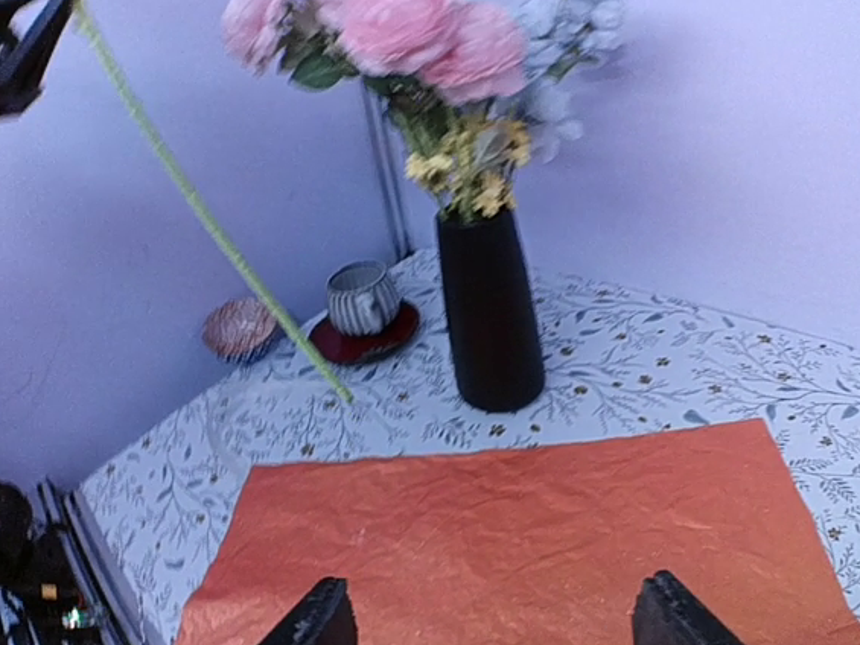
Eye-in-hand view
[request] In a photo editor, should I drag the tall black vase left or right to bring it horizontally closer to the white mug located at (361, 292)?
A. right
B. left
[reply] B. left
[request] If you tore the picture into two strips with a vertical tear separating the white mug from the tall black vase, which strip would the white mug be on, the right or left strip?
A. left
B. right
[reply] A. left
